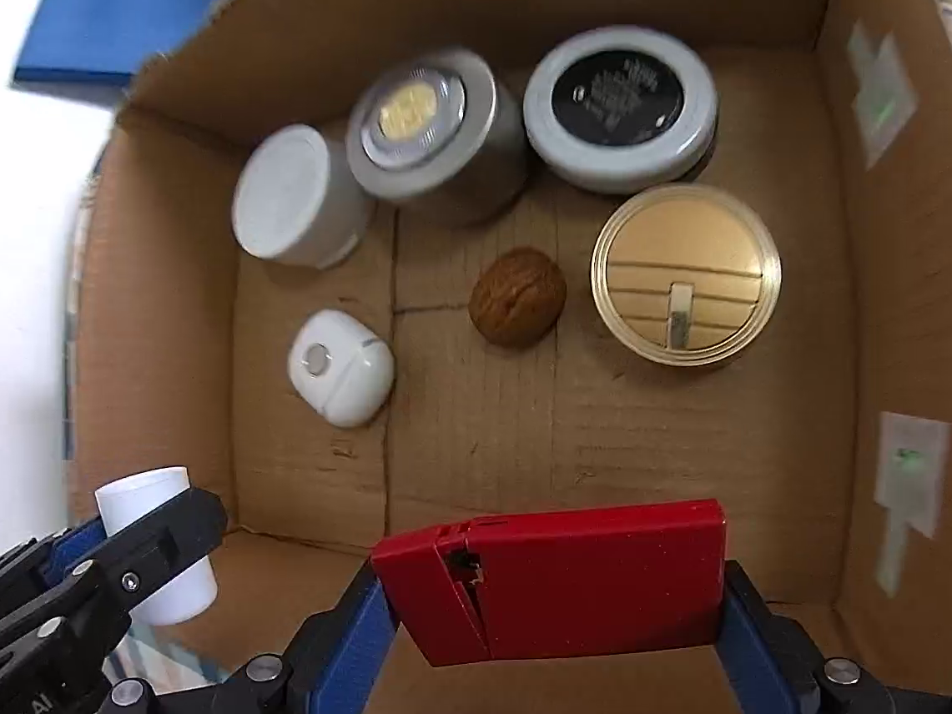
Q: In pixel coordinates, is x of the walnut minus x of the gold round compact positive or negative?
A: Negative
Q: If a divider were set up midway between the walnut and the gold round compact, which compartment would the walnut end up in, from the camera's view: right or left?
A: Left
